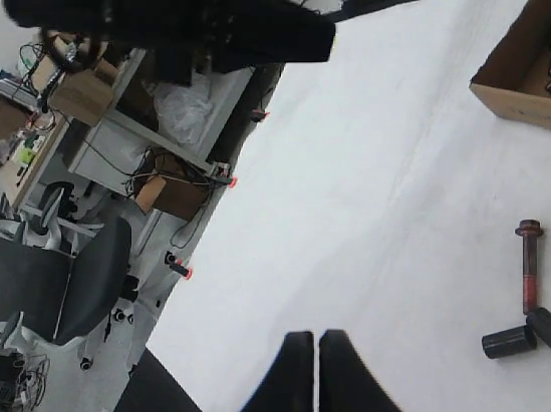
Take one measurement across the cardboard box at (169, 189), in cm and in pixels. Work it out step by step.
True size: about 33.4 cm
Edge pixels: (142, 174), (201, 206)
Size in pixels = sqrt((201 - 142)^2 + (206 - 174)^2) = 67 px
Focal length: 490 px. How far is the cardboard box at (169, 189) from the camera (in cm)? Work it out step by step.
Depth = focal length * true size / size in pixels = 490 * 33.4 / 67 = 244.3 cm
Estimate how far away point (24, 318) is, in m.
2.070
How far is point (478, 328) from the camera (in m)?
0.394
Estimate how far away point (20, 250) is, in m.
2.262
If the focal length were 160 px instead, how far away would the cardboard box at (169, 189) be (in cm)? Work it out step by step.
Depth = focal length * true size / size in pixels = 160 * 33.4 / 67 = 79.8 cm
